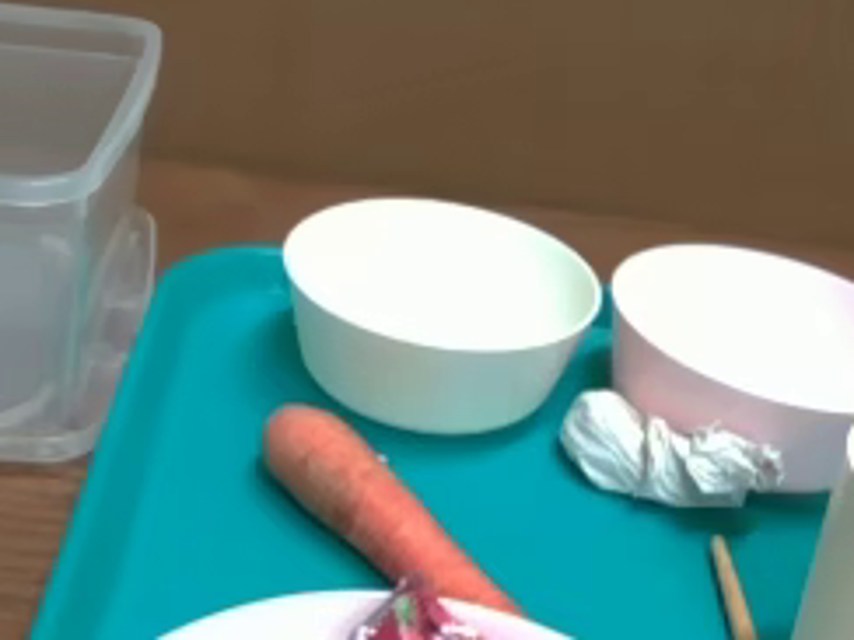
**Question:** The white bowl seen at x=446, y=295 width?
**Answer:** 11.2cm

**Question:** Which is nearer to the camera, would you say: the white bowl seen at x=446, y=295 or the carrot?
**Answer:** The carrot

**Question:** the depth at the teal tray?
**Answer:** 36.6cm

